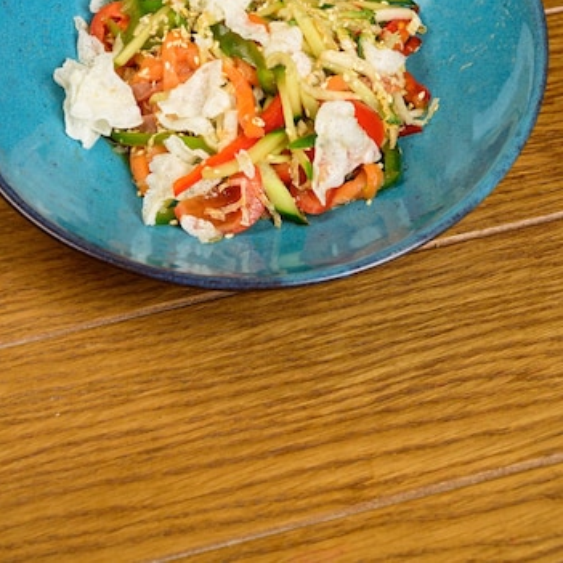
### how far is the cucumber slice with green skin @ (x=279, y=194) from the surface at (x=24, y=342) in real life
12.3 cm.

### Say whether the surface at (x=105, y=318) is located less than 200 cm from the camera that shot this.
Yes.

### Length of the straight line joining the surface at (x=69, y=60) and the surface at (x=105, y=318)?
11.4 cm.

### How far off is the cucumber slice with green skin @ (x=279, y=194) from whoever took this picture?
81.9 cm.

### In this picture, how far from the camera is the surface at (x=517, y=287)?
84.1 cm.

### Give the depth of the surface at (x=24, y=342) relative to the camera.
82.8 cm.

